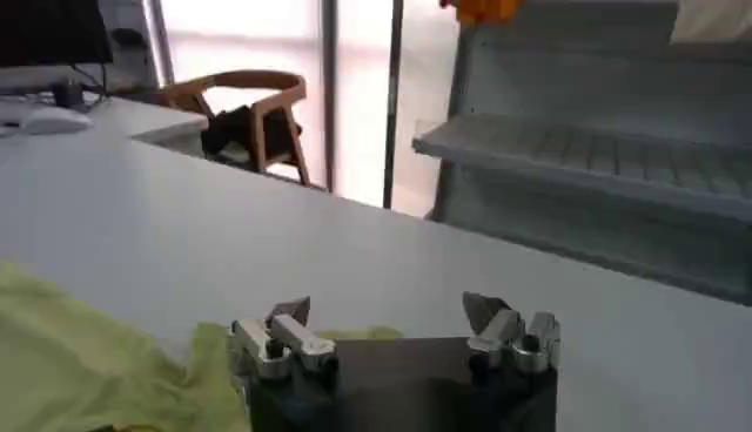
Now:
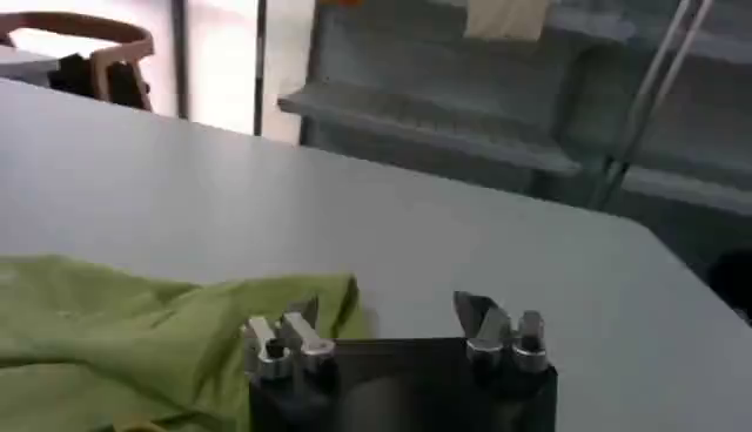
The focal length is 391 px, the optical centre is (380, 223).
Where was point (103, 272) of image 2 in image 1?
out of view
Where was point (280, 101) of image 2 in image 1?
[415, 142]
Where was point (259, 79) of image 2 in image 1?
[392, 116]
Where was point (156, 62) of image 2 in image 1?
[309, 105]
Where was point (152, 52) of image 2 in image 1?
[304, 95]
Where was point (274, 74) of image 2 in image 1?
[415, 109]
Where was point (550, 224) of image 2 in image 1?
out of view
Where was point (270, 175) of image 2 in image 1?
[370, 278]
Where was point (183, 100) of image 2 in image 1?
[330, 139]
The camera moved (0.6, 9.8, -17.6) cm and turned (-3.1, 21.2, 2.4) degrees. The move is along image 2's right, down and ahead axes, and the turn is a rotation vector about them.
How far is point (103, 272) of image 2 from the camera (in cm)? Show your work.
Same point in image 1: out of view, so can't triangulate
Estimated depth ≈ 29.6 cm
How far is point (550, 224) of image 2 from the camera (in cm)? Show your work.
Same point in image 1: out of view, so can't triangulate
Estimated depth ≈ 54.2 cm
